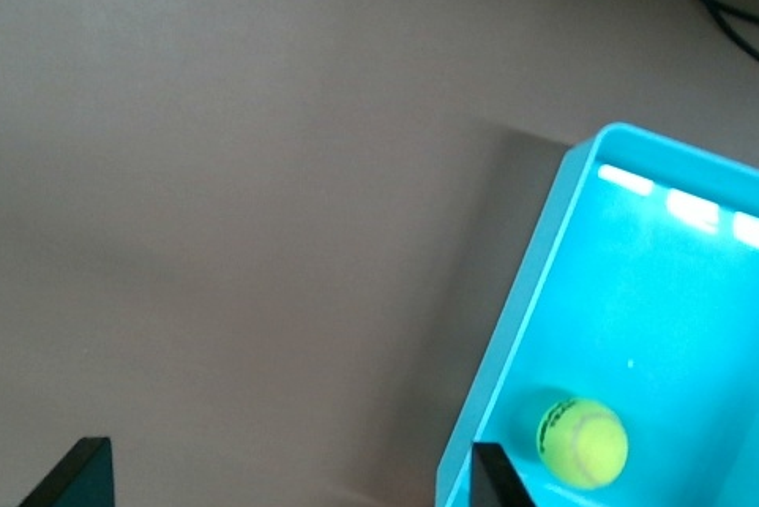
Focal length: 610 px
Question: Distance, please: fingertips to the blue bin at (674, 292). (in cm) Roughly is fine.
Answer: 44cm

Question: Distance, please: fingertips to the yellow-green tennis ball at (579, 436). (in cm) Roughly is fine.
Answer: 35cm

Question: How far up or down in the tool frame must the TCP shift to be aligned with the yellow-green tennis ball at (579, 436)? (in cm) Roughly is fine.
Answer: down by 12cm

